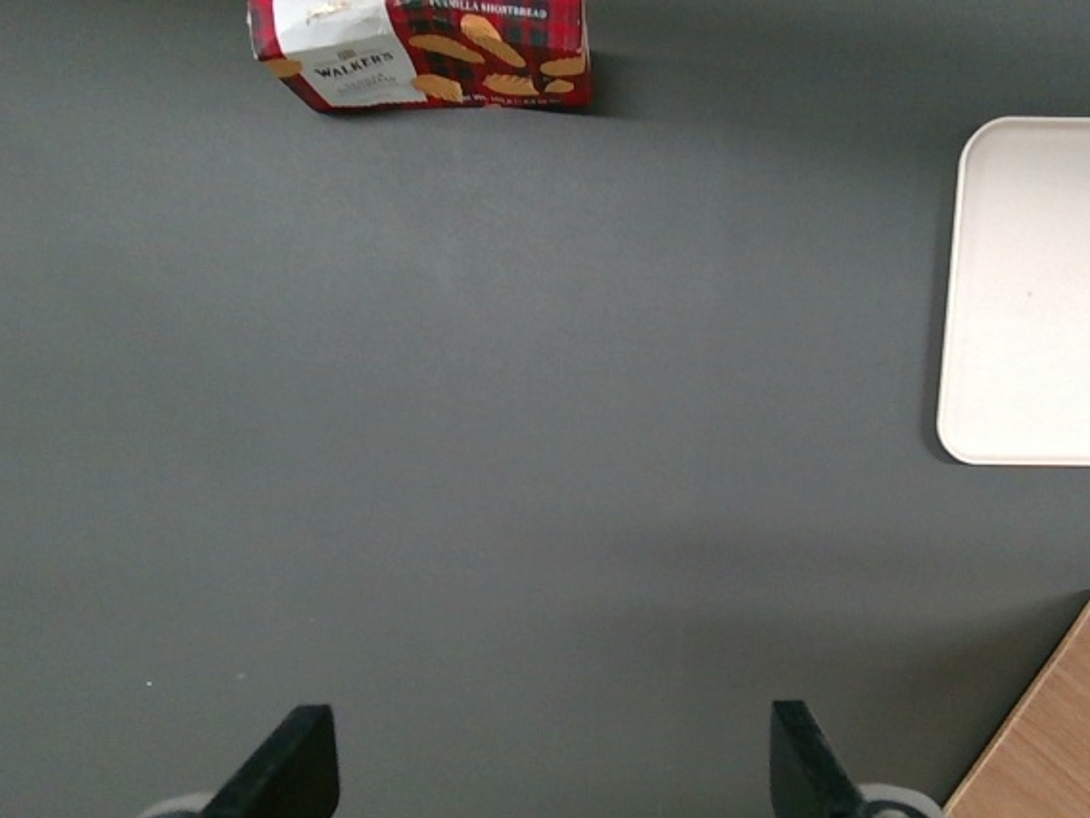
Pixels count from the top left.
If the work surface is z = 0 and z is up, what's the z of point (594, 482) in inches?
0.0 inches

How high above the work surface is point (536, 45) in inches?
3.8 inches

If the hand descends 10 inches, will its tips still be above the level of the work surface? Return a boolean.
true

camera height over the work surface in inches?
23.9 inches

